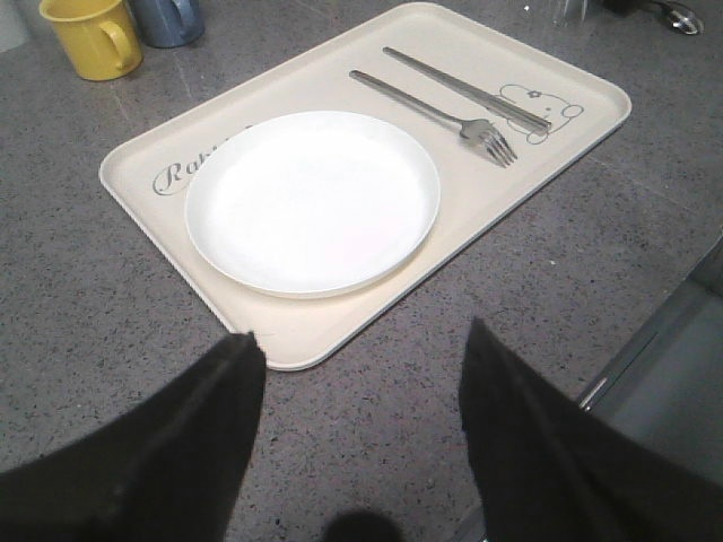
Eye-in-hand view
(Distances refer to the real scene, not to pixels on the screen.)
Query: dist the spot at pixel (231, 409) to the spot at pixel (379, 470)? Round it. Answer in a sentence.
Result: It's about 9 inches.
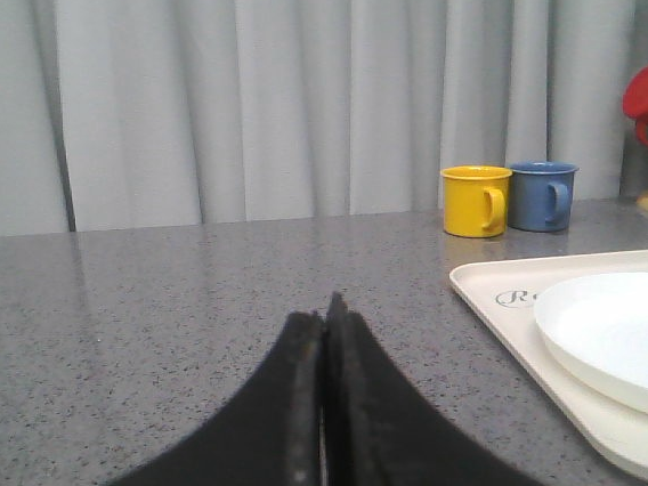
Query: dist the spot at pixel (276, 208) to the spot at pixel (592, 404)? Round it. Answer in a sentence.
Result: It's about 19 inches.
